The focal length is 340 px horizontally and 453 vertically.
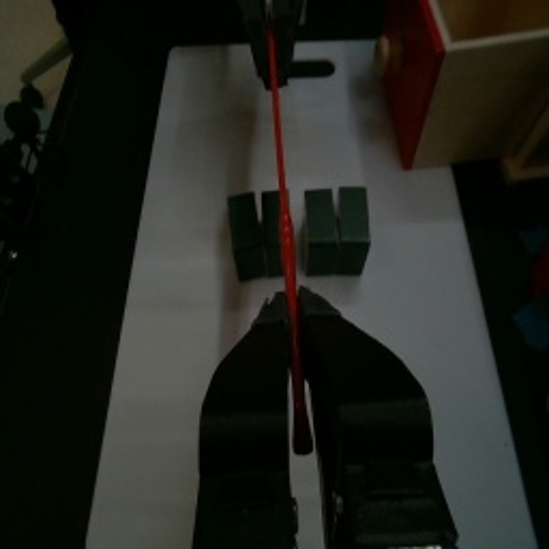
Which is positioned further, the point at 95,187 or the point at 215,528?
the point at 95,187

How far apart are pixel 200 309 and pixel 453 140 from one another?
0.211 metres

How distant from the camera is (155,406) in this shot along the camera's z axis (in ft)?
0.703

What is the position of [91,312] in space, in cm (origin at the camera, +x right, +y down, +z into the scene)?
(-13.1, 2.0, 23.6)

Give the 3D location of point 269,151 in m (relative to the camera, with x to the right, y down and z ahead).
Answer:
(-0.006, -0.076, 0.276)

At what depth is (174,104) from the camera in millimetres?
290

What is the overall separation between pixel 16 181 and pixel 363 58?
29.6 centimetres

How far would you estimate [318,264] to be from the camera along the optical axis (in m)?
0.233

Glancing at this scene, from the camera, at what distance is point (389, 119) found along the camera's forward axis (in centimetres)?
28.3

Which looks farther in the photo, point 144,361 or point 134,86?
point 134,86

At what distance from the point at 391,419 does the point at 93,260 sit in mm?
240

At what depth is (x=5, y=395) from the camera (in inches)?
8.65

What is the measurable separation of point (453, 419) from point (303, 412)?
0.147m

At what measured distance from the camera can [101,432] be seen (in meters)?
0.211

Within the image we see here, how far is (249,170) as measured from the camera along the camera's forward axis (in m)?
0.269

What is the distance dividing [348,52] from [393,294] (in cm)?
18.0

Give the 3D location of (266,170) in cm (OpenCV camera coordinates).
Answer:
(-0.8, -6.3, 27.0)

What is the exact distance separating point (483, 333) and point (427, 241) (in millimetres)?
59

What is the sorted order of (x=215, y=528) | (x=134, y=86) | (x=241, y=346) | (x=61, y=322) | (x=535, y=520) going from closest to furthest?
(x=215, y=528)
(x=241, y=346)
(x=535, y=520)
(x=61, y=322)
(x=134, y=86)

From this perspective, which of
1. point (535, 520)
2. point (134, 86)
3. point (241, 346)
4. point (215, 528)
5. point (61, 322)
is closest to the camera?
point (215, 528)

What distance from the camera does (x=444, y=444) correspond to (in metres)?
0.201

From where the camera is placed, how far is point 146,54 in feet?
1.012

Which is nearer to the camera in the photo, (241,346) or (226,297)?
(241,346)
